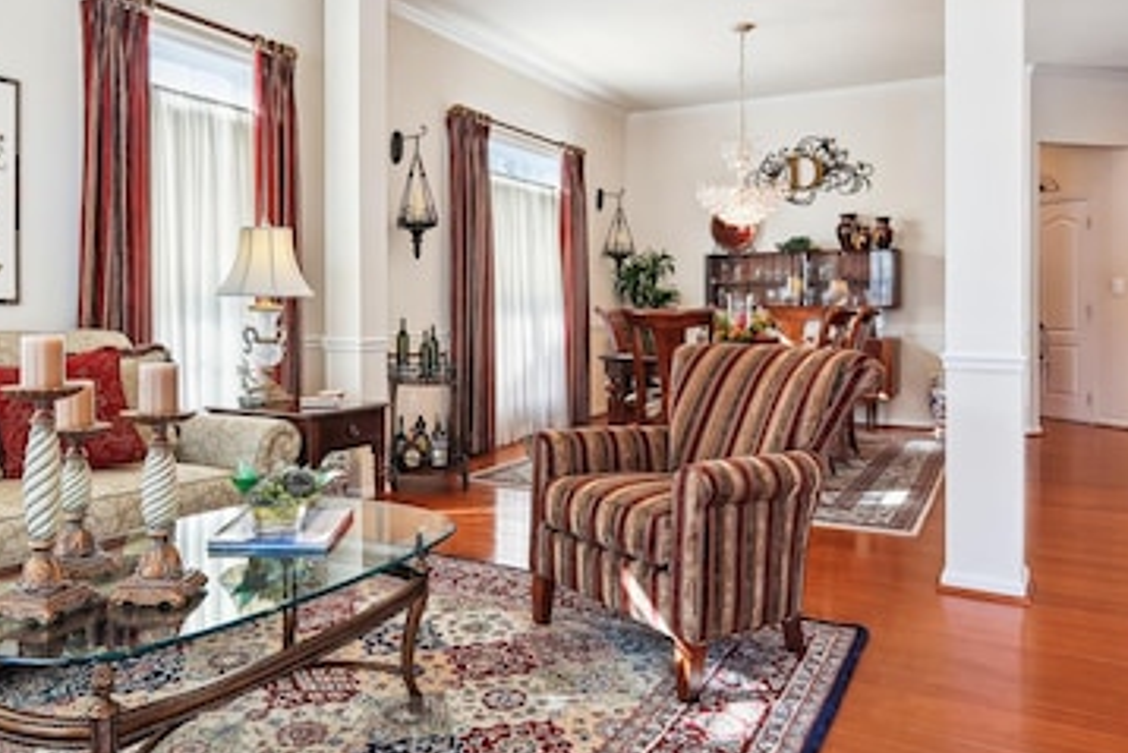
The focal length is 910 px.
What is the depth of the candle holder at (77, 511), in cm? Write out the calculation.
Endpoints: (72, 427), (84, 579)
Physical size ≈ 33.2 cm
Size in the image = √((84 − 72)² + (579 − 427)²) = 152 px
Depth = focal length × physical size / size in the image = 910 × 33.2 / 152 = 198.8 cm
